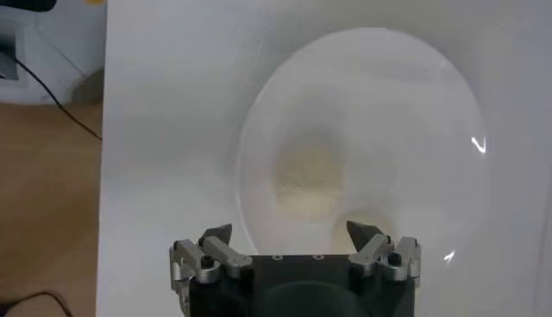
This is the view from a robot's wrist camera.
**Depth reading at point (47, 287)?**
913 millimetres

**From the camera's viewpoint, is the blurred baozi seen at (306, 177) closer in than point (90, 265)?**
Yes

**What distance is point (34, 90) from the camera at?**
766 millimetres

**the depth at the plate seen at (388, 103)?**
338 millimetres

